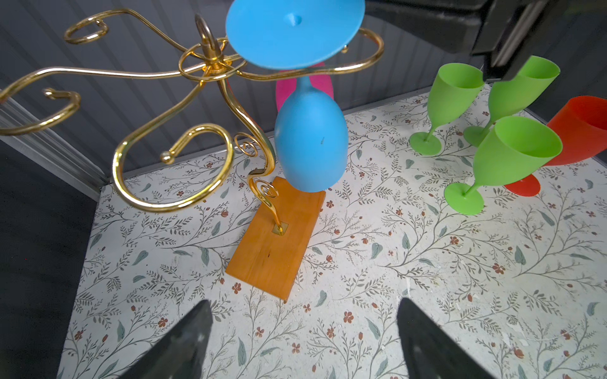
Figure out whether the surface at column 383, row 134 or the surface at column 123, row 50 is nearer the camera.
surface at column 123, row 50
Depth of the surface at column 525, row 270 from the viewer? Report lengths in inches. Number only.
14.5
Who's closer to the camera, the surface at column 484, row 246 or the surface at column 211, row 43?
surface at column 211, row 43
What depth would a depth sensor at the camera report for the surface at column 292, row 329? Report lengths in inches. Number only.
13.5
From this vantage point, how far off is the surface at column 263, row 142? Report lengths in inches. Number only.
8.6
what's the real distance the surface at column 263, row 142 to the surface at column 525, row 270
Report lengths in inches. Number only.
19.1
